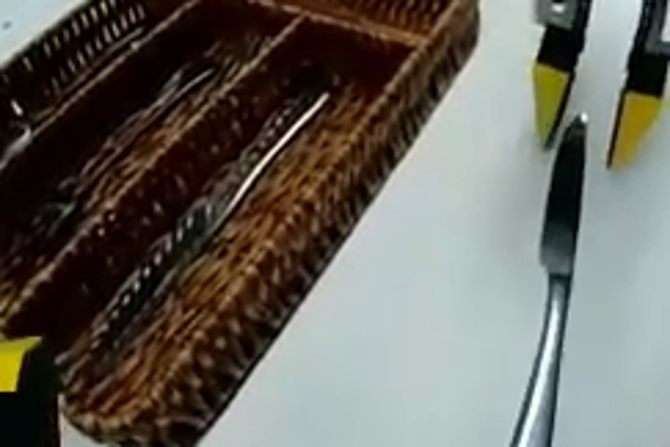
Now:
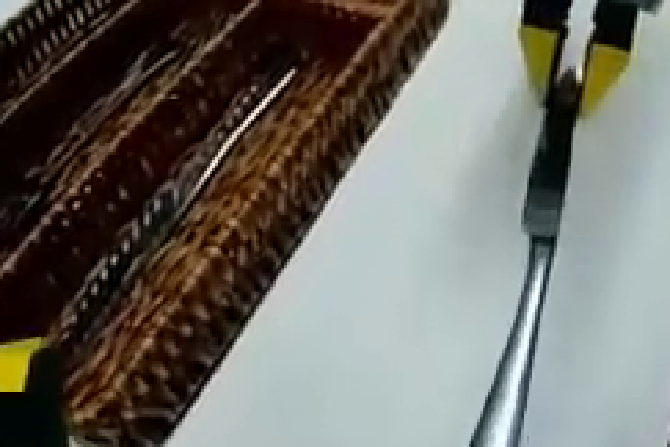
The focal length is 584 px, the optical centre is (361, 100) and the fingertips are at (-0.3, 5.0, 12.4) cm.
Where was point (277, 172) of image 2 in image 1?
[311, 195]
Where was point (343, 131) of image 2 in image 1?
[374, 156]
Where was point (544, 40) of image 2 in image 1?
[557, 81]
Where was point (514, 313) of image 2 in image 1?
[536, 349]
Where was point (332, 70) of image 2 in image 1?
[364, 96]
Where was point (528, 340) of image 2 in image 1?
[549, 375]
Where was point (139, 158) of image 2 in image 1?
[174, 175]
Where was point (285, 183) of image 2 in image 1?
[318, 206]
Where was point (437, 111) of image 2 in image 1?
[462, 140]
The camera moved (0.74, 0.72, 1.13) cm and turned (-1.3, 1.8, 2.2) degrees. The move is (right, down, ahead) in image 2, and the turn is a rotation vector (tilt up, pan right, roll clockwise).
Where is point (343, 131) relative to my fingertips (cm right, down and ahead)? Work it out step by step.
In image 1: (374, 156)
Lens distortion: small
With the camera's turn undone = (374, 156) rotated by (1.3, -1.8, -2.2) degrees = (358, 142)
Shift in x = 358 - 343 = 15 px
Pixels from centre = 358 - 361 = -3 px
Depth = (focal length · move right - pixels from centre · move ahead) / shift = (584 · 0.74 - (-3) · 1.13) / 15 = (432.16 - (-3.39)) / 15 = 435.55 / 15 = 29.0 cm
Right of the camera = (x - centre x) · depth / focal length = (343 - 361) · 29.0 / 584 = -0.9 cm
Down from the camera = (y - centre y) · depth / focal length = (131 - 100) · 29.0 / 584 = 1.5 cm
Offset = (right, down, depth) - fingertips = (-0.9, 1.5, 29.0) - (-0.3, 5.0, 12.4) = (-0.6, -3.5, 16.6) cm
Would the fingertips close on that exact spot? no
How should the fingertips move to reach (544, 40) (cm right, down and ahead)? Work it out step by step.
In image 1: (557, 81)
Lens distortion: too large to triangulate
Estimated depth ≈ 27.8 cm
Right of the camera ≈ 9.0 cm
Down from the camera ≈ -3.0 cm
Offset = (right, down, depth) - fingertips = (9.0, -3.0, 27.8) - (-0.3, 5.0, 12.4) = (9.3, -8.0, 15.4) cm
Would the fingertips close on that exact spot? no
